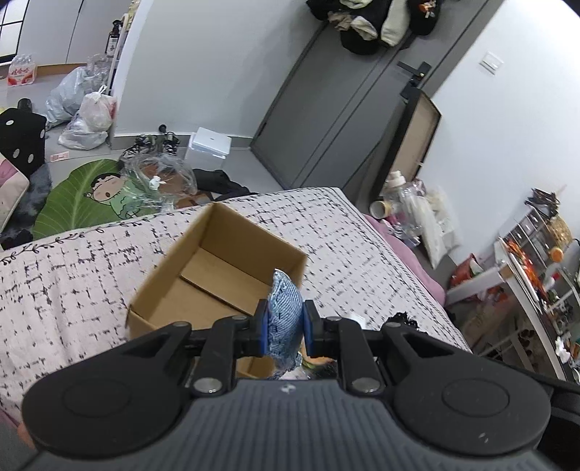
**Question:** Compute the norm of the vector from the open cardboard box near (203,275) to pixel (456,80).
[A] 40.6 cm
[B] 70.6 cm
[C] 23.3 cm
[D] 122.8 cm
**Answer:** D

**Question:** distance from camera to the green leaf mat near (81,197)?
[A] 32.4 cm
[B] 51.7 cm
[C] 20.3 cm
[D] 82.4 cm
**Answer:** D

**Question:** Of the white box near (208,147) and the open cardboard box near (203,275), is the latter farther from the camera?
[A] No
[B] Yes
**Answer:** A

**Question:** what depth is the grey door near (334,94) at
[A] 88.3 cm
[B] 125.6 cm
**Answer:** B

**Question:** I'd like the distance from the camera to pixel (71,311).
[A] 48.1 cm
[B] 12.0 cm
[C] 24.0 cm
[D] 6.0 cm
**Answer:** C

